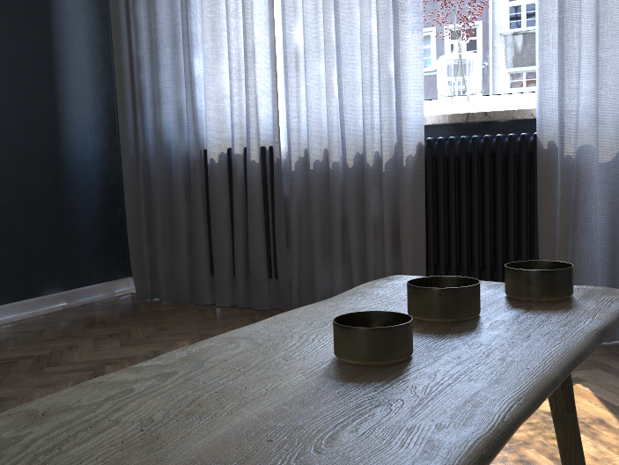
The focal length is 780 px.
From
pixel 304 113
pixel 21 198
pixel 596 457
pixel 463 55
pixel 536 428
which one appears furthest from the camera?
pixel 21 198

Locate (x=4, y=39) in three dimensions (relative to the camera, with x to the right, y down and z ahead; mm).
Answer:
(-1376, -873, 3518)

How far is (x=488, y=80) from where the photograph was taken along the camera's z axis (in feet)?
10.9

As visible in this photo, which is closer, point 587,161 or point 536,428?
point 536,428

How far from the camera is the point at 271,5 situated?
10.9 feet

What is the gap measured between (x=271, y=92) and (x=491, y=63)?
938 millimetres

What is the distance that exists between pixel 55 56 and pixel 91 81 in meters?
0.24

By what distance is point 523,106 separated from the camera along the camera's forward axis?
3.23 m

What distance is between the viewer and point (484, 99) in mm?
3297

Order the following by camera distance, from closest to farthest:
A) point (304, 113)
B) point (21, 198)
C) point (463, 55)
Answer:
point (463, 55), point (304, 113), point (21, 198)

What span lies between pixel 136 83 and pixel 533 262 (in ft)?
10.6

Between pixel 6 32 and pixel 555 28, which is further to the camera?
pixel 6 32

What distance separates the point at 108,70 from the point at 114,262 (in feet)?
3.28

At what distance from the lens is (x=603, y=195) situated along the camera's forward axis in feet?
8.87

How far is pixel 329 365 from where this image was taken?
1.99ft

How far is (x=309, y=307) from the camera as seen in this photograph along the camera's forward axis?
83 centimetres

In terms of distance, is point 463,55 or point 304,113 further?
point 304,113

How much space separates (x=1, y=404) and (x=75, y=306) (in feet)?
5.15

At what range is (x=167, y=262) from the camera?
386 cm

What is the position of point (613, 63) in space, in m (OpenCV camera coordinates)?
(1.01, -0.56, 2.66)

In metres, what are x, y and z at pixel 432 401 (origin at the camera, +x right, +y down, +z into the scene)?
(0.08, 0.11, 0.51)

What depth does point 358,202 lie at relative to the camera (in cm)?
323

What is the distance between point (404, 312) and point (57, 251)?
329 centimetres
